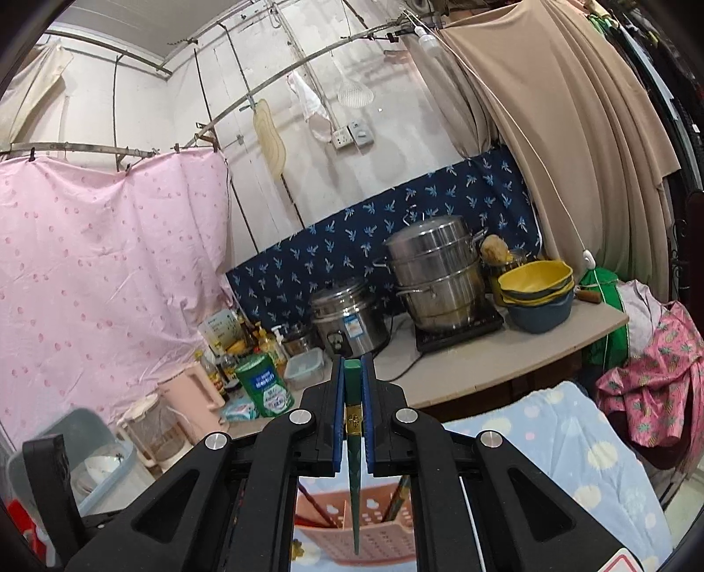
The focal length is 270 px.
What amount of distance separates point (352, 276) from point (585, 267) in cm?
100.7

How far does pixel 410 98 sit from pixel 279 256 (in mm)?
971

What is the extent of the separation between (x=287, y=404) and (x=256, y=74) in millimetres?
1626

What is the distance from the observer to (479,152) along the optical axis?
95.0cm

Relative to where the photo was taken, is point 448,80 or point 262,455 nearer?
point 262,455

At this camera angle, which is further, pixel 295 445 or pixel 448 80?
pixel 448 80

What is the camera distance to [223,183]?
3.981 ft

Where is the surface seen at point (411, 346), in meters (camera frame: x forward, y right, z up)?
(0.906, 0.195, -0.171)

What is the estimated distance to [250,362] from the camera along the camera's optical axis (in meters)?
0.791

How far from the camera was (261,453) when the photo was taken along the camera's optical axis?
0.061 metres

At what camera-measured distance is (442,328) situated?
0.791 meters

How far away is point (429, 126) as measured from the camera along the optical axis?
103.6 cm

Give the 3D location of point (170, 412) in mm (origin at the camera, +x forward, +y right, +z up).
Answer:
(617, -542, -343)

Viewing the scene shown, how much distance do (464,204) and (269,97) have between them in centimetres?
111.2

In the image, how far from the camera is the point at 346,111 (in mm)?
1073

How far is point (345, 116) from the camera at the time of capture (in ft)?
3.548

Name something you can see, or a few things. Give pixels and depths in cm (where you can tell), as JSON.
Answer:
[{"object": "green chopstick", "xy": [353, 461], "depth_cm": 10.2}, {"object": "pink perforated utensil holder", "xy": [378, 532]}]

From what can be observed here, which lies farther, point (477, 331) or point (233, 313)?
point (233, 313)
